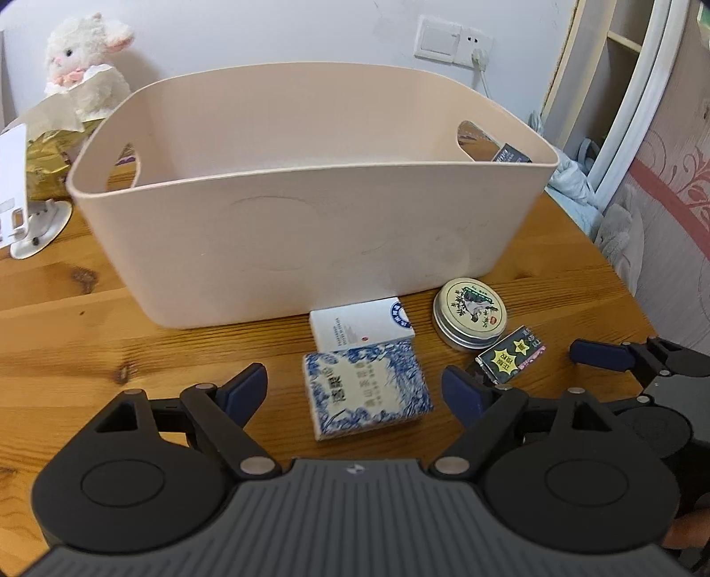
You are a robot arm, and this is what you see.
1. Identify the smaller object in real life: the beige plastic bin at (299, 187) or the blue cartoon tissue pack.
the blue cartoon tissue pack
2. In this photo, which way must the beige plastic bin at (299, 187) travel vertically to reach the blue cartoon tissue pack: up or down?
down
